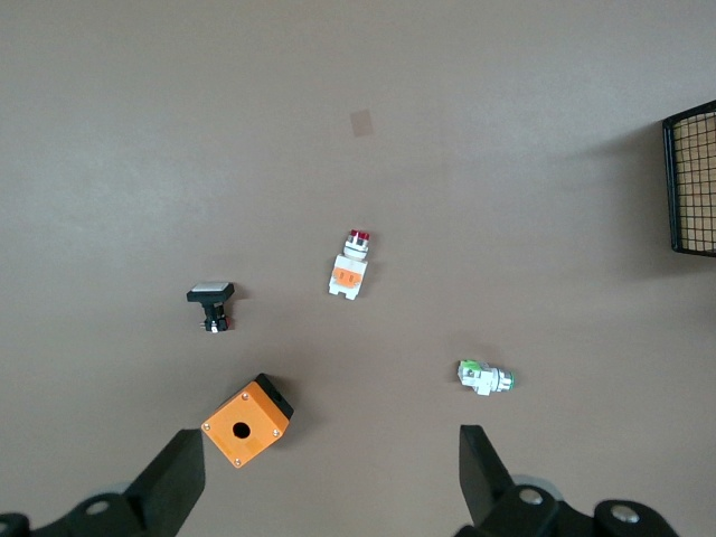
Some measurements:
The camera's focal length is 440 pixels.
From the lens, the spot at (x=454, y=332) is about 546mm away.
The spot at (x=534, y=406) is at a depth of 553mm.
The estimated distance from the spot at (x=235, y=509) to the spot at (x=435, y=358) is 357mm.
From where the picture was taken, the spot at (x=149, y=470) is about 121mm away.
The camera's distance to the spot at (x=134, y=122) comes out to 537mm.
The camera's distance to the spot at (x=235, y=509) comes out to 606mm.
